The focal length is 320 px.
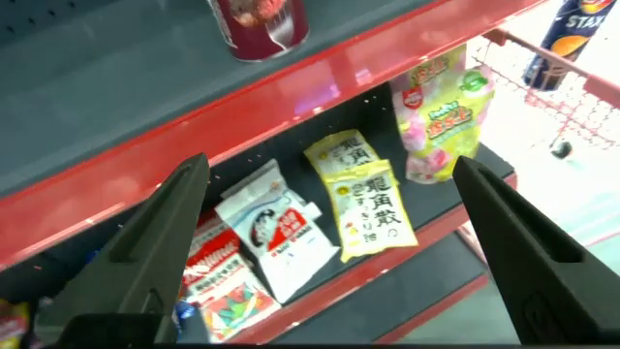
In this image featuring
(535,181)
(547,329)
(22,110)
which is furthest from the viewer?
(535,181)

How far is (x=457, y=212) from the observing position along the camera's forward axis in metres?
0.59

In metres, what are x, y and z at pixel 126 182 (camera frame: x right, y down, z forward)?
(-0.129, 0.002, 0.223)

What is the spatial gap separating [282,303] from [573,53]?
25.61 inches

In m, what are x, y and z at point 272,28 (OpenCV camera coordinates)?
(-0.026, -0.104, 0.217)

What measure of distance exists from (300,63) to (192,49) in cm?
11.0

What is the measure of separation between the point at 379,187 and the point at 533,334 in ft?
1.77

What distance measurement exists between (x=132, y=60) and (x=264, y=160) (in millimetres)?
414

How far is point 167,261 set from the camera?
88mm

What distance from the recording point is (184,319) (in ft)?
1.81

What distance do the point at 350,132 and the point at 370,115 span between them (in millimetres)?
64

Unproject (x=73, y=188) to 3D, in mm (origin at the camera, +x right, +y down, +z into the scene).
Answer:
(-161, 6, 214)

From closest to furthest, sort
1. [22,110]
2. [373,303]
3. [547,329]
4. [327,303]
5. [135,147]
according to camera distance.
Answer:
[547,329] → [135,147] → [22,110] → [327,303] → [373,303]

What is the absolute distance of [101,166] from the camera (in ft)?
0.70

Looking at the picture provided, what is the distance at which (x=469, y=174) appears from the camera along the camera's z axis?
115mm

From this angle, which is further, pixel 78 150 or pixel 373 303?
pixel 373 303

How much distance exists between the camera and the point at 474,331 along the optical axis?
90.8cm

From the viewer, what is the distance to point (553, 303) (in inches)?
2.95

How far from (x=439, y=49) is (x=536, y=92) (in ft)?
1.53

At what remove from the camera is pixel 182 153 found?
0.742 ft

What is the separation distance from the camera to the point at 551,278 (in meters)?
0.08

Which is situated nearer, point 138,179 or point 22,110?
point 138,179

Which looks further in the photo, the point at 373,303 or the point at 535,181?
the point at 535,181
